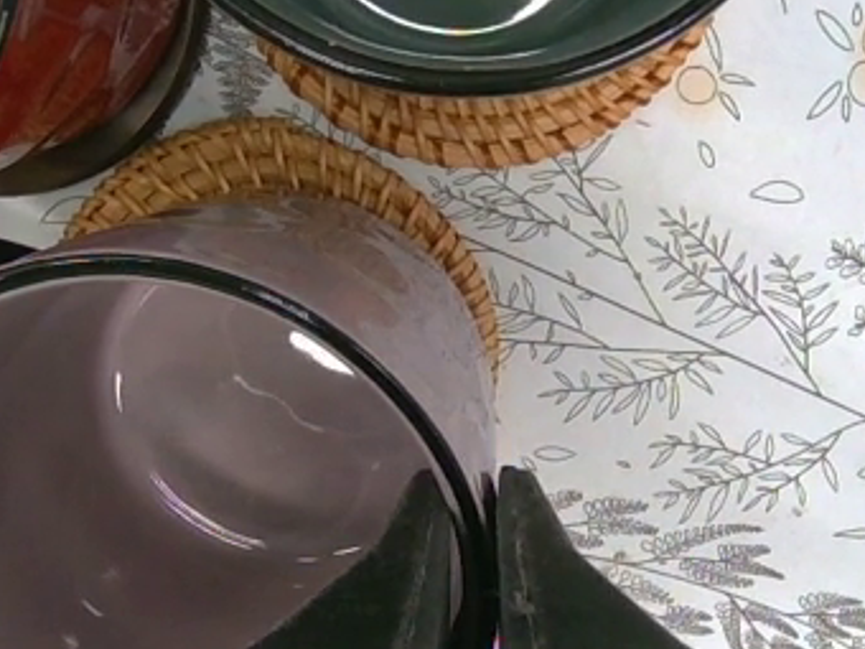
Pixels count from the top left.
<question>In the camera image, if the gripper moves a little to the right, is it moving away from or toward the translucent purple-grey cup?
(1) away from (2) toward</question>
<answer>1</answer>
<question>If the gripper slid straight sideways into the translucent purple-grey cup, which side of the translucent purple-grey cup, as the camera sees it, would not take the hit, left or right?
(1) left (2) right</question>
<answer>1</answer>
